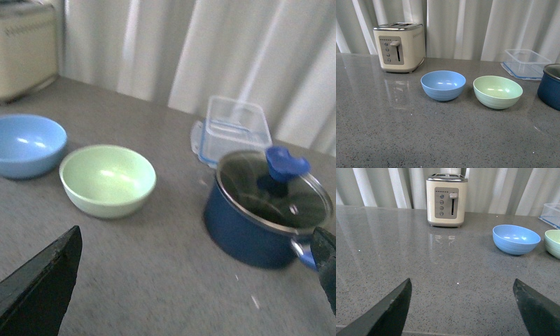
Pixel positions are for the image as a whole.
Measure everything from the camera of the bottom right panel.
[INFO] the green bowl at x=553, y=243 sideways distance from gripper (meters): right by 0.290
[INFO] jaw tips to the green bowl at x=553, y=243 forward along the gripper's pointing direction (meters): 0.275
